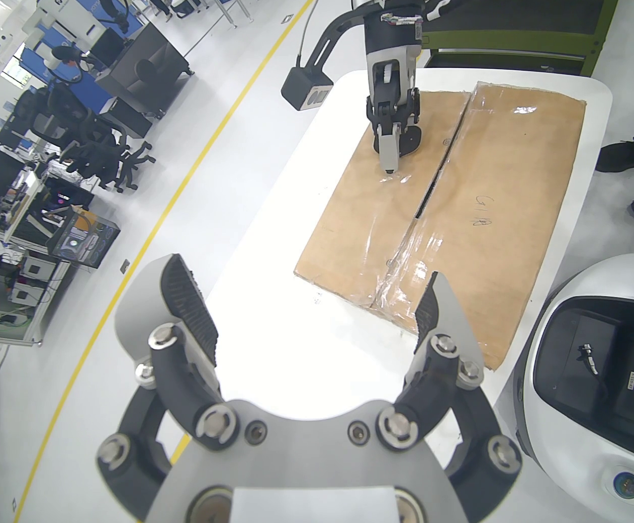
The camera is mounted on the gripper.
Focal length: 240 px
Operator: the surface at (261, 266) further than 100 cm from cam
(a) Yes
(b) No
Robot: (b) No
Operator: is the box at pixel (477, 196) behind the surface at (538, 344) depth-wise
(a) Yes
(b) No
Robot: (b) No
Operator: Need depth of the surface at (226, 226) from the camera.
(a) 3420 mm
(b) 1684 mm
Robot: (b) 1684 mm
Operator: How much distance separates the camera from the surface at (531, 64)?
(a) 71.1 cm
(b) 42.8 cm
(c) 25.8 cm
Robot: (a) 71.1 cm
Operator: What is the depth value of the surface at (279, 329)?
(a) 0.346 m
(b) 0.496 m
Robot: (b) 0.496 m
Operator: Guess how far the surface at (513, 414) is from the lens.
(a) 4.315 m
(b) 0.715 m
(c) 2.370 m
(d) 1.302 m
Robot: (b) 0.715 m
